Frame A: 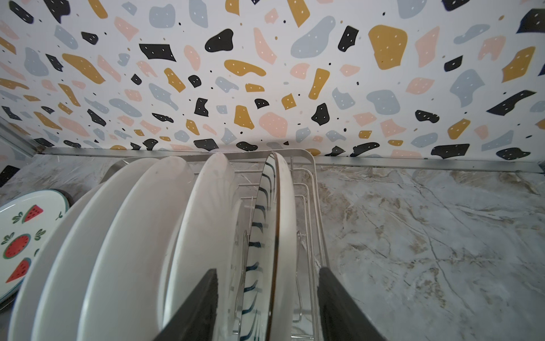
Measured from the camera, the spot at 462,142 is 345 mm away.
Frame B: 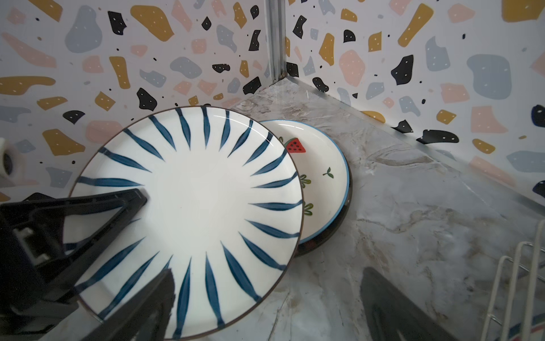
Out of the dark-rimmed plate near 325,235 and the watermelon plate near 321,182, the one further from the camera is the watermelon plate.
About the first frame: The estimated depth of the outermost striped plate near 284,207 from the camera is 114 mm.
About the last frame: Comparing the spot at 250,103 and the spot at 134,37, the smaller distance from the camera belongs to the spot at 134,37.
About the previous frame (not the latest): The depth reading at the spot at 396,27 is 240 mm.
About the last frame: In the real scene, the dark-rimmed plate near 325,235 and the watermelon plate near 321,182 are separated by 69 mm, point to point.
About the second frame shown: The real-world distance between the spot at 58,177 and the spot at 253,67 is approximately 455 mm.
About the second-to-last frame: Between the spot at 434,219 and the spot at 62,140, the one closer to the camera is the spot at 434,219.
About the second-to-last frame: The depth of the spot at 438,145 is 359 mm.
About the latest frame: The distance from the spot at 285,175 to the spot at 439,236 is 204 mm.
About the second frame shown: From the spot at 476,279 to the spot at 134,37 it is 559 mm.
